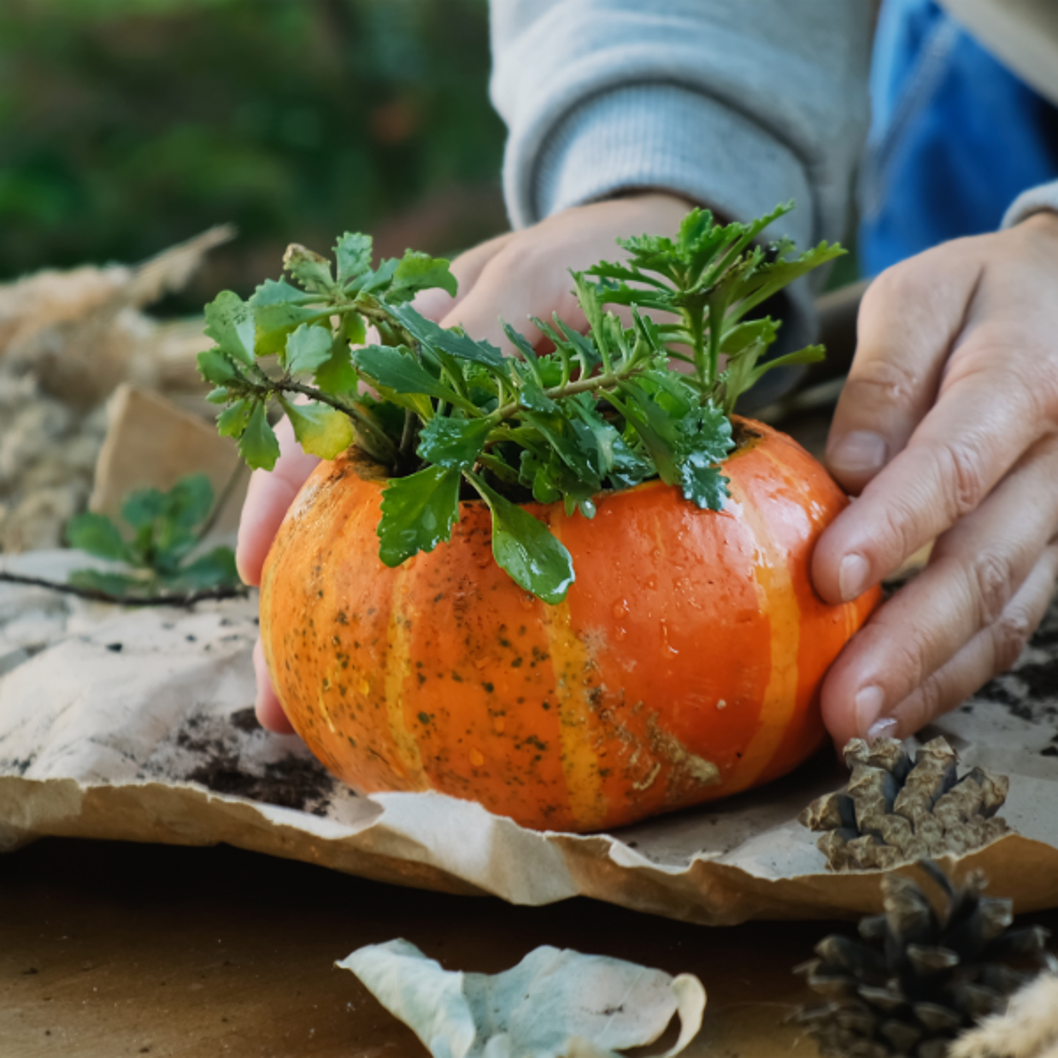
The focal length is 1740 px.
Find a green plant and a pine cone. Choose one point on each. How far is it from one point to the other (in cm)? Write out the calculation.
Green plant: pixel (501, 397), depth ≈ 37.3 cm
Pine cone: pixel (905, 808), depth ≈ 38.2 cm
Gap across the image ≈ 12.6 cm
Depth gap = 38.2 - 37.3 = 0.9 cm
Total distance = √(gap across the image² + depth gap²) = √(12.6² + 0.9²) = 12.6 cm
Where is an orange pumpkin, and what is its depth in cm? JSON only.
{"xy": [573, 670], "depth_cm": 39.5}
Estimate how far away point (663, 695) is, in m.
0.401
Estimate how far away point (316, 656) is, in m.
0.415
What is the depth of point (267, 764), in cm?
47.9
